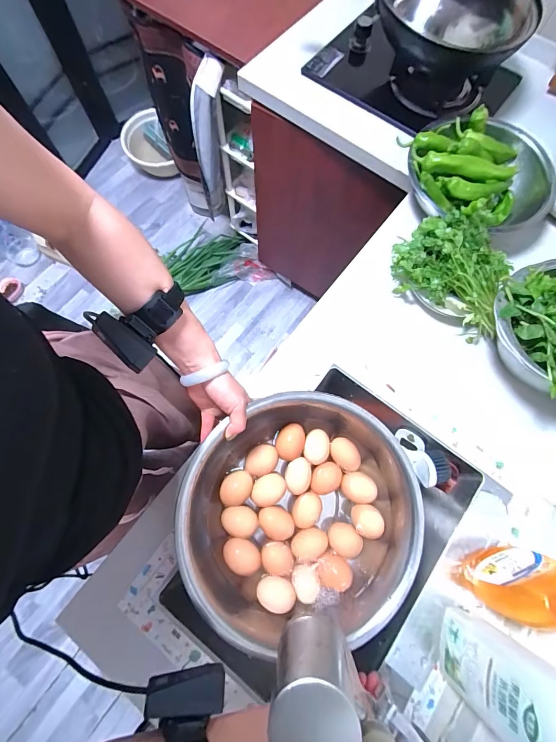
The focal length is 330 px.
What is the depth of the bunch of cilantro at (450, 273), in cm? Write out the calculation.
Endpoints: (476, 212), (476, 332)
Real span ~ 21.1 cm
Apparent span = 332 - 212 = 120 px
Depth = focal length * real span / apparent span = 330 * 21.1 / 120 = 58.0 cm
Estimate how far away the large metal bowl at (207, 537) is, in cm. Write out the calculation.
Endpoints: (272, 395), (272, 662)
Real span ~ 38.5 cm
Apparent span = 662 - 395 = 267 px
Depth = focal length * real span / apparent span = 330 * 38.5 / 267 = 47.6 cm
